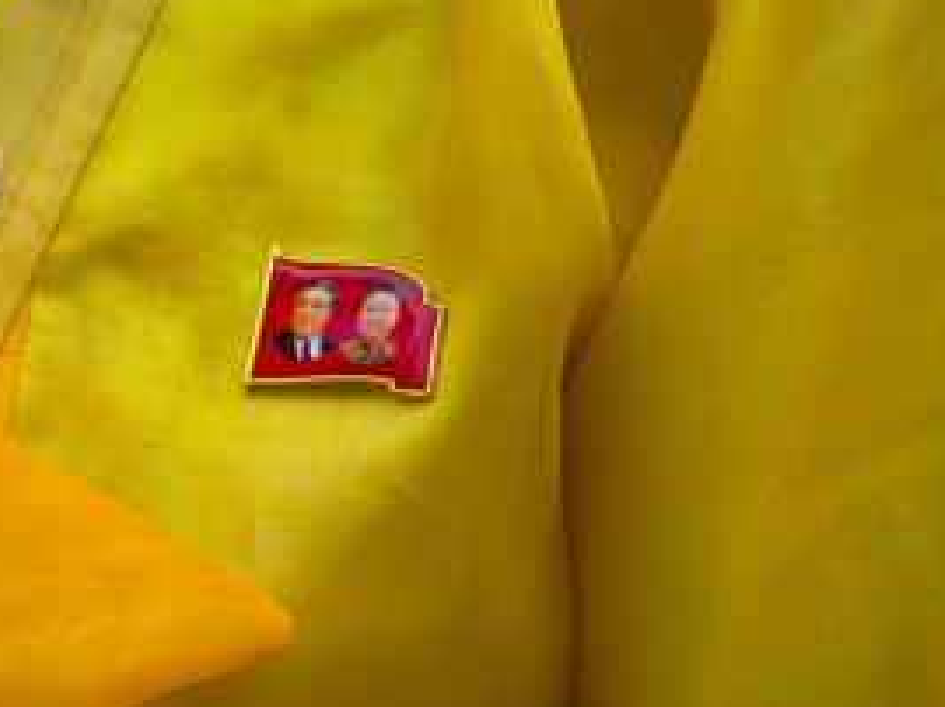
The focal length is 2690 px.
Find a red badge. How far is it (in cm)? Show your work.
Pixel: (344, 327)
Opposite edges: (260, 320), (439, 337)
Span in pixels = √((439 - 260)² + (337 - 320)²) = 180 px
Actual span ≈ 2.8 cm
Distance from the camera = focal length · actual span / span in pixels = 2690 · 2.8 / 180 = 41.8 cm
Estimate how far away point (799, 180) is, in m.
0.415
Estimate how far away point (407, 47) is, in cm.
44.1
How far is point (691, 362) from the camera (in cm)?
41.7
